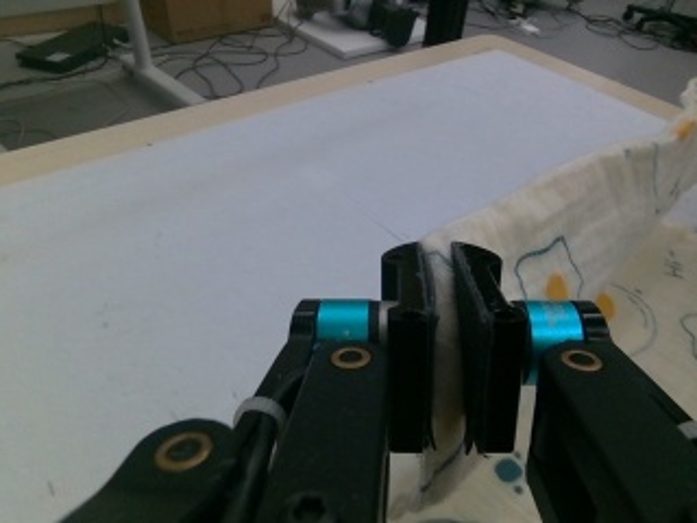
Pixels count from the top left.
1. Assess if the point at <371, 266> is at a larger distance from the camera than the point at <347, 123>. Format: JSON
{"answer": false}
2. How much depth separates the point at <347, 391> from the point at <456, 439> (cm)? Roughly is fine. Format: JSON
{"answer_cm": 3}
3. I'm trying to figure out if the point at <88, 35> or the point at <356, 179> is closer to the camera. Which? Format: JSON
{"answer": "point at <356, 179>"}
